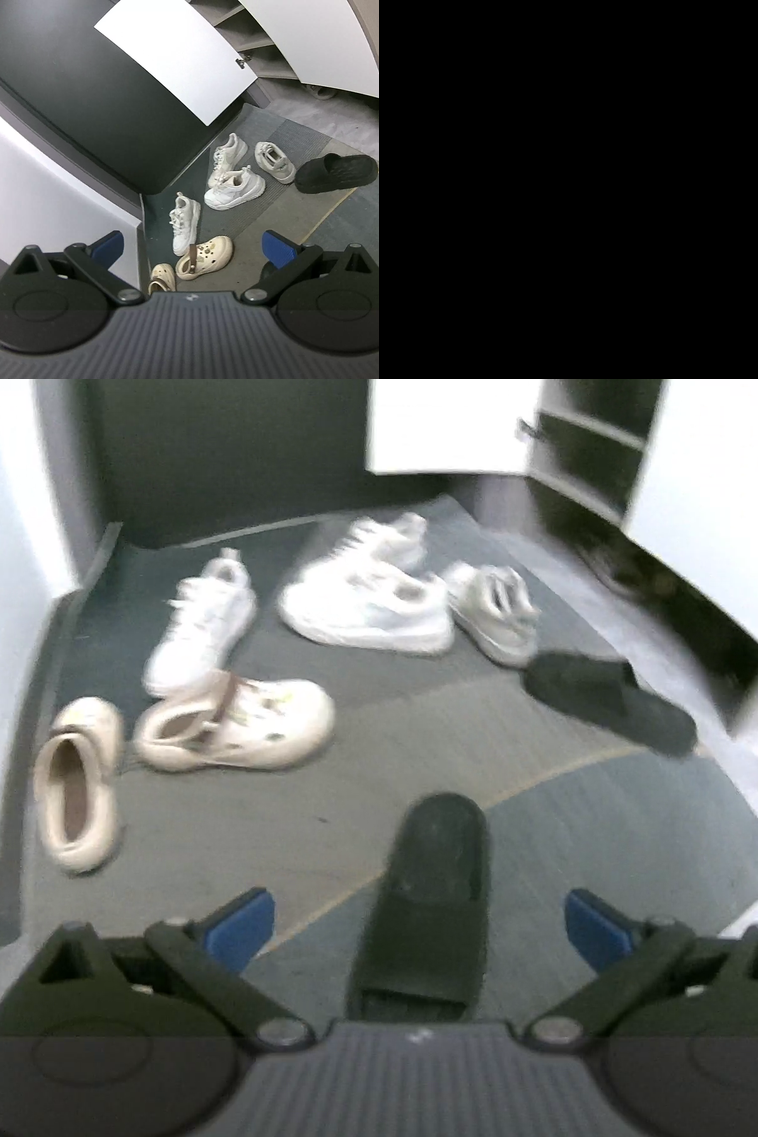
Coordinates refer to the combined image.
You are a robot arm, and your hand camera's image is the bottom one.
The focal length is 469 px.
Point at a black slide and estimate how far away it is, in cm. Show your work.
Pixel: (428, 902)
Edges: (376, 901), (488, 921)
Apparent span = sqrt((488 - 376)^2 + (921 - 901)^2) = 114 px
Real span ≈ 11.3 cm
Distance = focal length * real span / apparent span = 469 * 11.3 / 114 = 46.5 cm
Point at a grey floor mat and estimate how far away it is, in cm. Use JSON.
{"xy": [617, 833], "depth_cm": 53.7}
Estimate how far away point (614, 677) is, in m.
0.596
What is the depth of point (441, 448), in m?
0.817
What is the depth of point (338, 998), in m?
0.398
